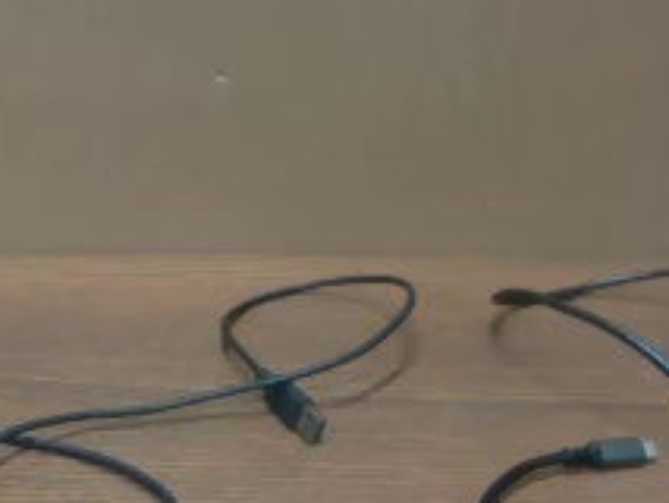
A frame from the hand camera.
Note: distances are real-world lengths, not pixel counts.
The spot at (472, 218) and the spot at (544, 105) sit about eight centimetres from each other.
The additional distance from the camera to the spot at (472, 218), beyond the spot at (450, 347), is ten centimetres.
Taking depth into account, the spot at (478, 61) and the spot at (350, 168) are nine centimetres apart.
